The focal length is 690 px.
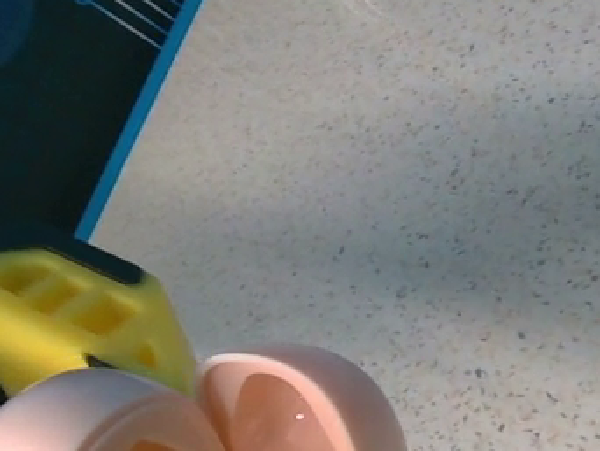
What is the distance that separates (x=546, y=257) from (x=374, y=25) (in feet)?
0.835

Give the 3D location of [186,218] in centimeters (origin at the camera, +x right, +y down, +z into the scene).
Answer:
(-9.2, -0.5, 58.7)

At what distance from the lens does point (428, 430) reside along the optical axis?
0.310 metres

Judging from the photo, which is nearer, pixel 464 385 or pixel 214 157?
pixel 464 385

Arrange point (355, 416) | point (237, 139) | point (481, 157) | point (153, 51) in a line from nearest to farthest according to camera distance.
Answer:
point (355, 416)
point (481, 157)
point (237, 139)
point (153, 51)

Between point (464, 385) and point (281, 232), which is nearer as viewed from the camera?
point (464, 385)

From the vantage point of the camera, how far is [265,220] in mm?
494

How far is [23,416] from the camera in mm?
76

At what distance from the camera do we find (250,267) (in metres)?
0.484

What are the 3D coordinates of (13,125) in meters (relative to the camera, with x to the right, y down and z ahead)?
(-0.294, -0.101, 0.761)

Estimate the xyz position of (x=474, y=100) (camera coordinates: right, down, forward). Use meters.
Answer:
(0.098, -0.070, 0.385)

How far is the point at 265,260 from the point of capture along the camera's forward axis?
1.551ft

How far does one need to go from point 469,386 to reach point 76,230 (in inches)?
23.66

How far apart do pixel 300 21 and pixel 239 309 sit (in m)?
0.253

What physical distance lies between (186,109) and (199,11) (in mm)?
147

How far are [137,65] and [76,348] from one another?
2.435ft

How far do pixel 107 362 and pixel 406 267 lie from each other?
0.262m

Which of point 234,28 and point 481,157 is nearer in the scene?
point 481,157

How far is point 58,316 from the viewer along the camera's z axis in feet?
0.437

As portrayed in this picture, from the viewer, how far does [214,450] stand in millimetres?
79

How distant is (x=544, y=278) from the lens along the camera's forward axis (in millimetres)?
299

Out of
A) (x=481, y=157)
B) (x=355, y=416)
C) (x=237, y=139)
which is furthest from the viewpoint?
(x=237, y=139)

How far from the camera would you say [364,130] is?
452 mm
